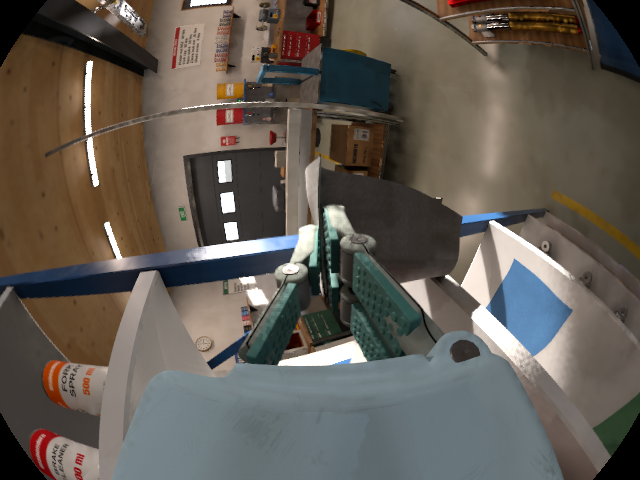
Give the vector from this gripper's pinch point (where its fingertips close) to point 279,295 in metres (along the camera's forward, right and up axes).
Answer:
(-0.050, -0.017, -0.016)

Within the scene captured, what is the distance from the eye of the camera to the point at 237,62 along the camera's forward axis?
9.287ft

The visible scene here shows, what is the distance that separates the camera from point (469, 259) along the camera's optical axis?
4.478 ft

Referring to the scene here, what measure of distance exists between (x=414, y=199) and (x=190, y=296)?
4.794 m

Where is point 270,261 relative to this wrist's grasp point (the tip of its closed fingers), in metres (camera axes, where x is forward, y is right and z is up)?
(0.134, -0.063, -0.021)

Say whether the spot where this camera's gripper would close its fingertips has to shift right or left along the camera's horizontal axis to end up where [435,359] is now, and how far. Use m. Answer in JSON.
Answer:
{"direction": "right", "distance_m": 0.023}

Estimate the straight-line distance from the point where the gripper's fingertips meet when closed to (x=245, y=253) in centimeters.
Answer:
15.1

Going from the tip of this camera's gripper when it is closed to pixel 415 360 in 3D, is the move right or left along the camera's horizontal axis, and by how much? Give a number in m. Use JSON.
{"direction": "right", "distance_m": 0.019}

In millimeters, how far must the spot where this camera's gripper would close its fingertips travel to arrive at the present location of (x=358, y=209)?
61

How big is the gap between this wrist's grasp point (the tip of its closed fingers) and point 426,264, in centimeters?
12.5

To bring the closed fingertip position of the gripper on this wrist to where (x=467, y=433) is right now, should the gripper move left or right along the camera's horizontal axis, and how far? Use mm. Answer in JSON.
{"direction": "right", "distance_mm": 22}

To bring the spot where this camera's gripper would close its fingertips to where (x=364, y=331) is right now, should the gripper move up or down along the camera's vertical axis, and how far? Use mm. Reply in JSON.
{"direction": "down", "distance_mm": 31}

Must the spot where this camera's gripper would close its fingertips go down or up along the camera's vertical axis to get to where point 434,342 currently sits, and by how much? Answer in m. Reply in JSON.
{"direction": "down", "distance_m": 0.021}

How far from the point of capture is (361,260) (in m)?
0.076

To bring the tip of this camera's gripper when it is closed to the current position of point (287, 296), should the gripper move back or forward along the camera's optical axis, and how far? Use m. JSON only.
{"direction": "back", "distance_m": 0.050}

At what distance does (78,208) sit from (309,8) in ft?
16.368

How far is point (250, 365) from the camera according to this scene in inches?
1.63

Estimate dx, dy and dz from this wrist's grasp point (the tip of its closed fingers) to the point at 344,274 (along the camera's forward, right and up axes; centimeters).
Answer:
(-3.9, 0.9, -0.9)

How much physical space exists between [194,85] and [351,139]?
3.231m

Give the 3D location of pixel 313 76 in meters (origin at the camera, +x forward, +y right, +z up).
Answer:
(1.540, -0.057, 1.426)
